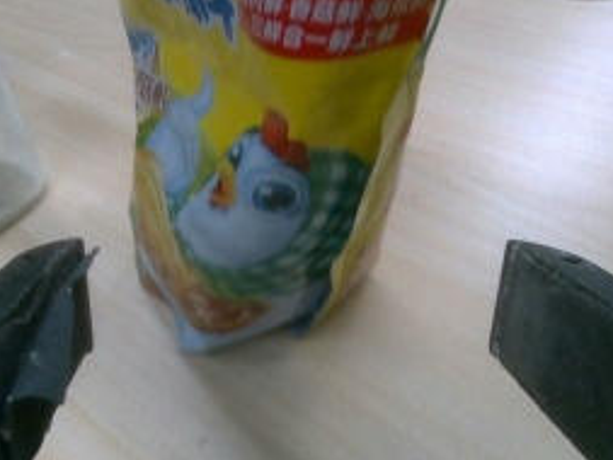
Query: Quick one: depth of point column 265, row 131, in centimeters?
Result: Roughly 11.1 cm.
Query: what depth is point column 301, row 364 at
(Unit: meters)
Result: Depth: 0.170 m.
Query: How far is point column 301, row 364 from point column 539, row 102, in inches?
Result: Just about 7.6 in.
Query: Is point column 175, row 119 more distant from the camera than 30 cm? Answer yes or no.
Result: no
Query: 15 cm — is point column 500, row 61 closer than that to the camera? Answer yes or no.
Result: no
